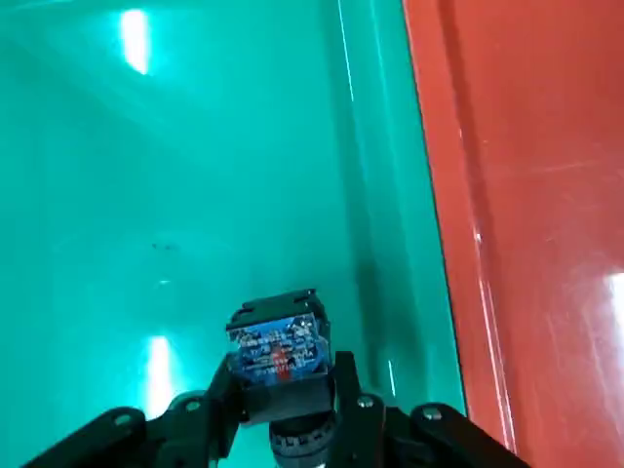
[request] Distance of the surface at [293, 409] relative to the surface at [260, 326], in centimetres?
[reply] 3.1 centimeters.
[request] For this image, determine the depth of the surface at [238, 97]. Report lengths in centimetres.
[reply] 19.8 centimeters.
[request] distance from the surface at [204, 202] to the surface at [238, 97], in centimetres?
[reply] 5.8 centimeters.
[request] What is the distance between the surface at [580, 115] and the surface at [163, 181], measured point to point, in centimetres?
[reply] 21.1 centimeters.
